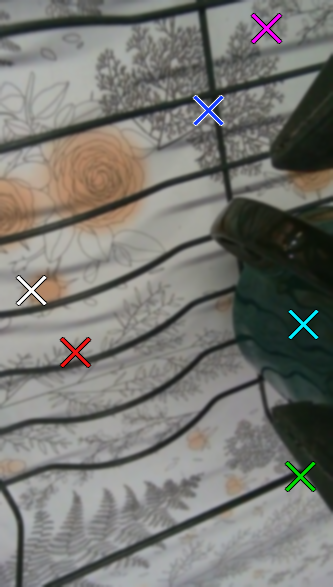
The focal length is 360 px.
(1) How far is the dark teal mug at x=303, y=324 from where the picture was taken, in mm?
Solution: 122
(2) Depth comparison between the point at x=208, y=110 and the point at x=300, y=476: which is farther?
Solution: point at x=300, y=476
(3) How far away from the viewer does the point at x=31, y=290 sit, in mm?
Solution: 158
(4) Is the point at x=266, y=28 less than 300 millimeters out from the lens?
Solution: Yep.
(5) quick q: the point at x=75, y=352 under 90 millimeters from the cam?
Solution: Nope.
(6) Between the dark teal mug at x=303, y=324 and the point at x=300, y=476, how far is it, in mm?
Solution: 196
